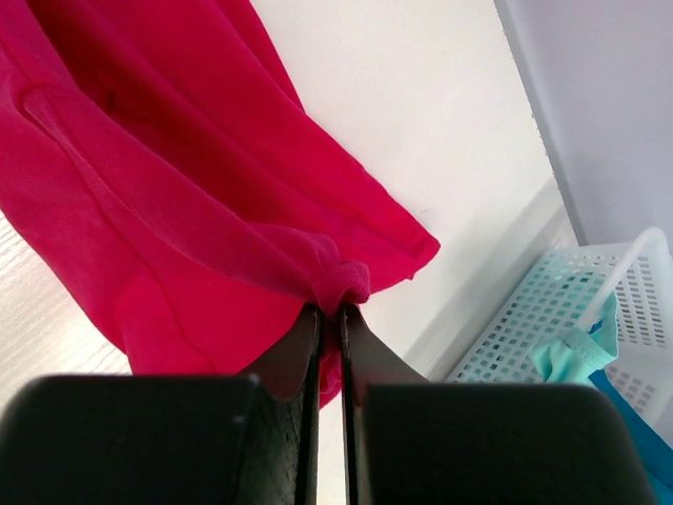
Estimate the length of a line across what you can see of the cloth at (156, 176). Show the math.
Real size ≈ 18.4 cm
Edge pixels: (48, 262), (286, 74)
Size in the image = √((286 − 48)² + (262 − 74)²) = 303 px
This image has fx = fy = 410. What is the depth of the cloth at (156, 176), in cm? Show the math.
Depth = focal length × real size ÷ size in the image = 410 × 18.4 ÷ 303 = 24.9 cm
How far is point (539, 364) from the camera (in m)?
0.309
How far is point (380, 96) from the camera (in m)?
0.321
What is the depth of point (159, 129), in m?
0.249
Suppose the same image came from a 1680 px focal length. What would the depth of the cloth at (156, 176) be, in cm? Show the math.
Depth = focal length × real size ÷ size in the image = 1680 × 18.4 ÷ 303 = 102.0 cm
